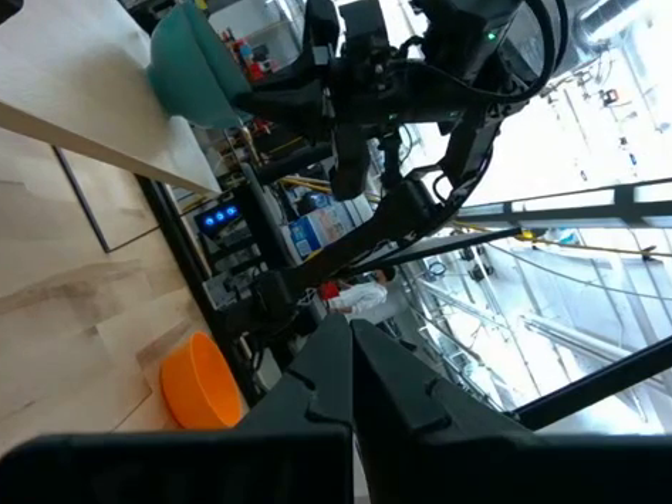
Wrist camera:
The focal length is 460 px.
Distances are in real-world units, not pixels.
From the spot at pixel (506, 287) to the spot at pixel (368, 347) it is 4.494 metres.
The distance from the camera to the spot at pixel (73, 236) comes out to 0.482 metres.
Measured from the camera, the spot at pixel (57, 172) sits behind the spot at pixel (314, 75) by 0.121 metres.
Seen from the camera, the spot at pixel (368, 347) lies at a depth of 0.086 metres.
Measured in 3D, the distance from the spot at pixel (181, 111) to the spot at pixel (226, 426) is 0.329 metres.
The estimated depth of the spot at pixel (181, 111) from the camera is 0.431 metres.
